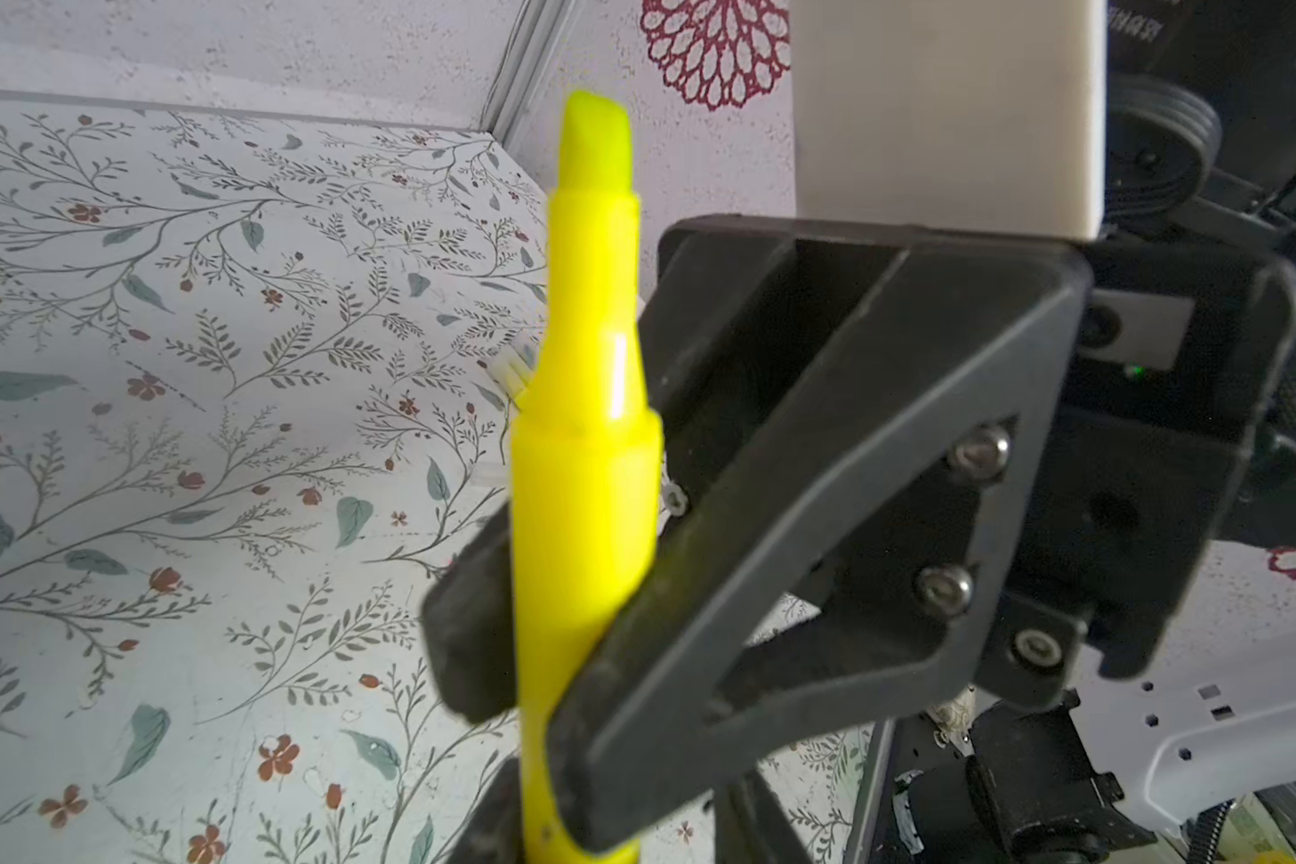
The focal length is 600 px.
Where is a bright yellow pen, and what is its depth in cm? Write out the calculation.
Pixel: (585, 430)
Edge pixels: (512, 537), (654, 539)
Apparent size = √((654 - 512)² + (539 - 537)²) = 142 px
Physical size ≈ 1.5 cm
Depth = focal length × physical size / apparent size = 600 × 1.5 / 142 = 6.3 cm
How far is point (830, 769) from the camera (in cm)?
42.9
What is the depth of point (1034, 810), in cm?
35.0
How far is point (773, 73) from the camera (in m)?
0.626
